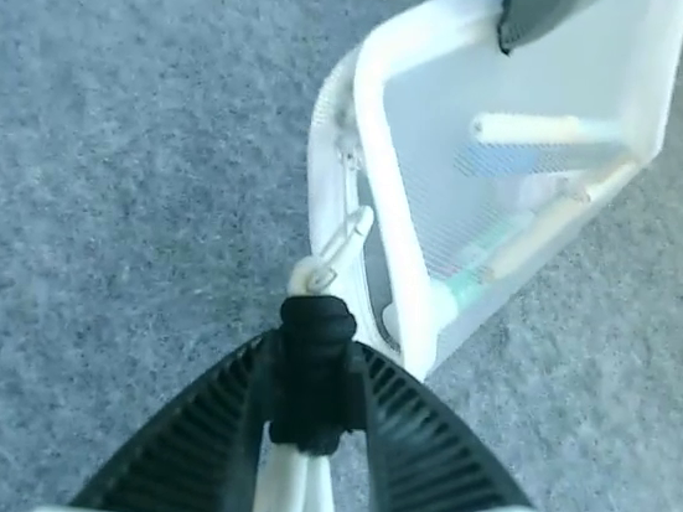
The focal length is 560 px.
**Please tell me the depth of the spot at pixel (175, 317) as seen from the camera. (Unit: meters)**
It's about 0.191 m away.

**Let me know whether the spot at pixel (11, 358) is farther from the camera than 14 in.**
no

